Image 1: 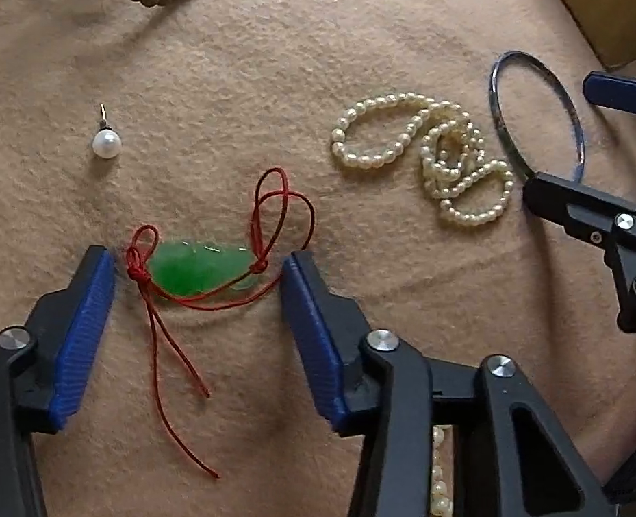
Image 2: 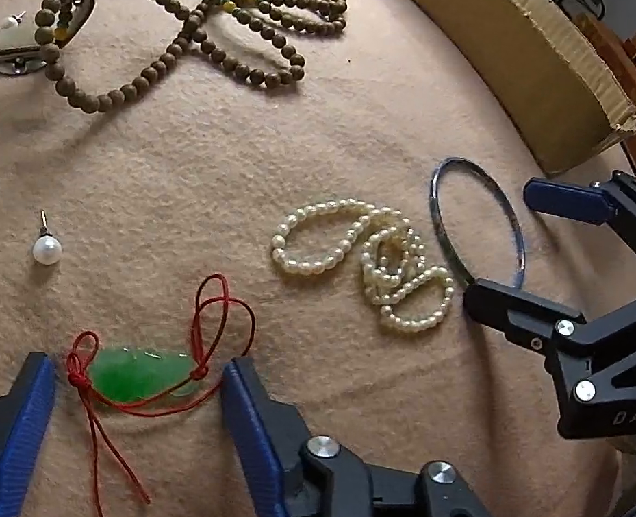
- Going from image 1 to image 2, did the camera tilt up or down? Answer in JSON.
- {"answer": "up"}
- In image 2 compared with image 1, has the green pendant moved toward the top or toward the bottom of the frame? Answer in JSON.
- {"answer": "toward the bottom"}
